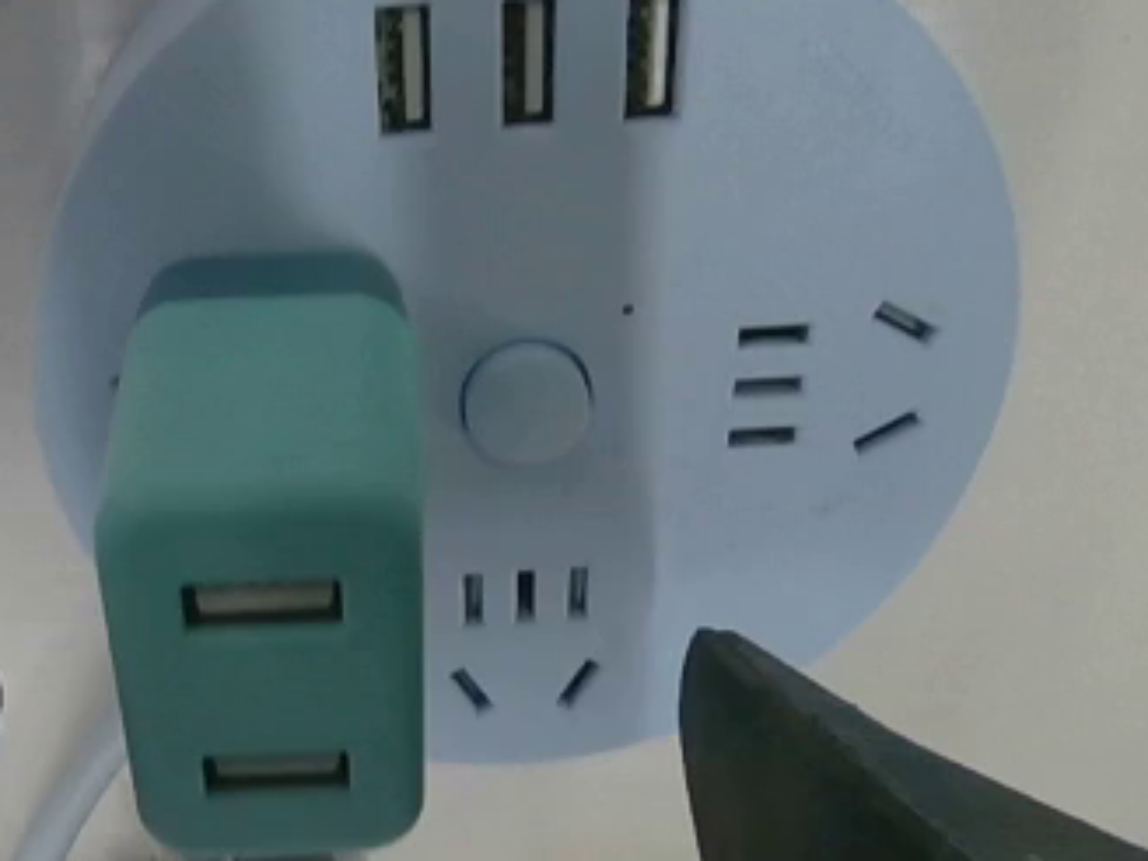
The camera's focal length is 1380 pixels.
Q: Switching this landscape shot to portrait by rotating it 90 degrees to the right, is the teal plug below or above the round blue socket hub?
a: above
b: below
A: a
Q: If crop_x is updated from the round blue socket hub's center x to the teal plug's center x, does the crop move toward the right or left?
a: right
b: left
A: b
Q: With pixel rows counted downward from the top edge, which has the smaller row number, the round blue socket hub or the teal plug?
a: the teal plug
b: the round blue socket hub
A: b
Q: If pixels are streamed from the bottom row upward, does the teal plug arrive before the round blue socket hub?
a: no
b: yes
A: b
